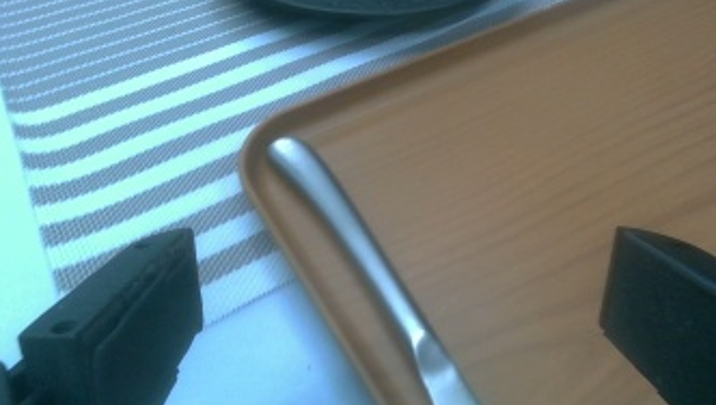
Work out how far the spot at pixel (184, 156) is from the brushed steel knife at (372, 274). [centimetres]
Close to 10.3cm.
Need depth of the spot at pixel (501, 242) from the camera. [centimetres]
Somewhere near 17.8cm.
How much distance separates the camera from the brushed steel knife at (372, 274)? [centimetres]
Depth: 16.5cm.
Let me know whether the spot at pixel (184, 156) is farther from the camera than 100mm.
Yes
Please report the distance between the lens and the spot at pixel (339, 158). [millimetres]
That's 202mm.
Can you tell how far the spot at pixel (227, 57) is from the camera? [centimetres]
I'd estimate 25.1cm.
